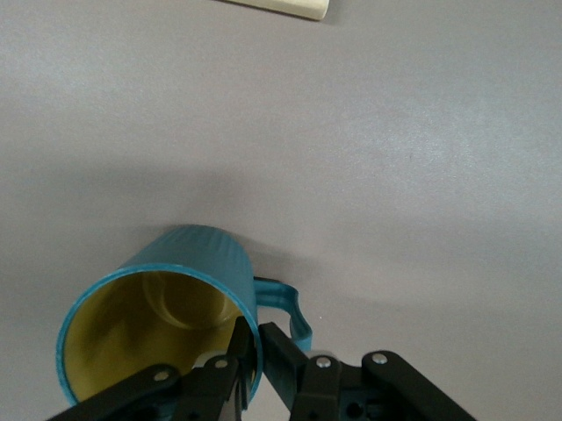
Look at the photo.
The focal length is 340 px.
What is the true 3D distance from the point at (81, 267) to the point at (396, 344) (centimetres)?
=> 22.5
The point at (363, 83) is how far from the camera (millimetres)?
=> 214
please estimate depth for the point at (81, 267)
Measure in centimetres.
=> 22.8
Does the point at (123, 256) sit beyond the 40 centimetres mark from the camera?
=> nope
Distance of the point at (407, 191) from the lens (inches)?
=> 8.9
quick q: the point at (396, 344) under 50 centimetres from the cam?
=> yep
